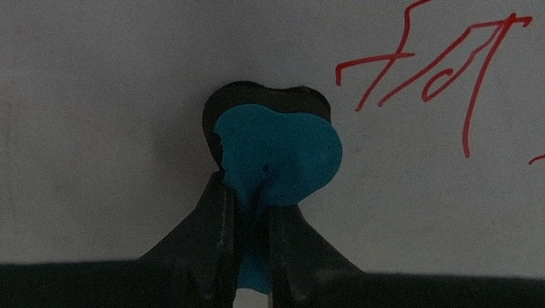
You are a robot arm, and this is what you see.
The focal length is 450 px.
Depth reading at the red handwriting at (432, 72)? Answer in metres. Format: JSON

{"result_m": 0.13}

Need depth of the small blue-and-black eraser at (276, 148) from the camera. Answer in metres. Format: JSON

{"result_m": 0.12}

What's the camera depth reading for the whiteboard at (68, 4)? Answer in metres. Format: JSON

{"result_m": 0.11}

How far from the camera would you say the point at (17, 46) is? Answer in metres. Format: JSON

{"result_m": 0.12}

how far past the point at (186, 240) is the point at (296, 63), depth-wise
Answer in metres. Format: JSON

{"result_m": 0.04}

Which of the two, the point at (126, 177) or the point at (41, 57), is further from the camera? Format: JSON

{"result": "point at (126, 177)"}

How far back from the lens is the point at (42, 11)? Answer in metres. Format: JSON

{"result_m": 0.11}

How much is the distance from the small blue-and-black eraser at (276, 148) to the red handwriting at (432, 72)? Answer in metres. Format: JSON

{"result_m": 0.05}

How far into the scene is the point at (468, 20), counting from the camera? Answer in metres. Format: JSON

{"result_m": 0.12}

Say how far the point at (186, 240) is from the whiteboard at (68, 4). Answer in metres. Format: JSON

{"result_m": 0.07}

